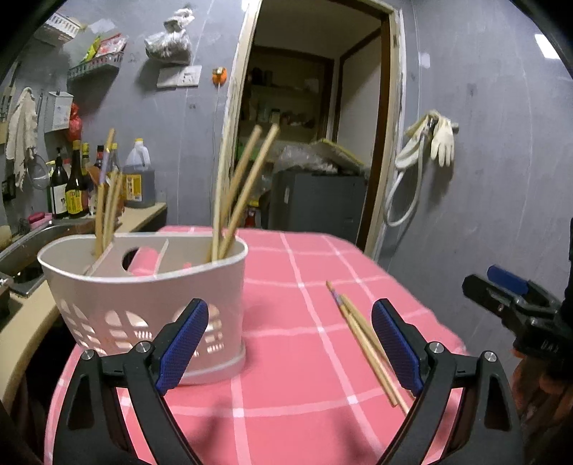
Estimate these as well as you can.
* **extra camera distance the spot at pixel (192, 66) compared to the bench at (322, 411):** 411 millimetres.
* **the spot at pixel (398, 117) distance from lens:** 804 millimetres.
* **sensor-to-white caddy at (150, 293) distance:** 113 millimetres.
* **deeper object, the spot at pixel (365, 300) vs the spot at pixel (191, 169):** The spot at pixel (191, 169).
